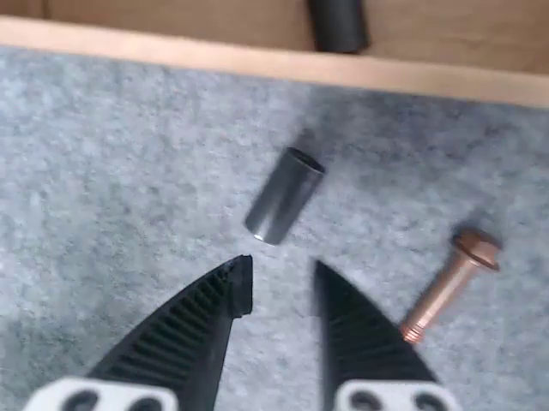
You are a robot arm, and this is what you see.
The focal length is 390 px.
### am i right that the black sleeve at (x=283, y=197) is further from camera than the spot at pixel (x=411, y=379)
yes

### What depth does the camera see the cardboard box at (x=258, y=65) at in mm? No need to be exact. Just the number.
76

### Judge whether the copper bolt at (x=446, y=286) lies more than 400 mm away from the camera.
no

### Range to the spot at pixel (x=421, y=319) in mm? No need to be exact. Just the number.
160

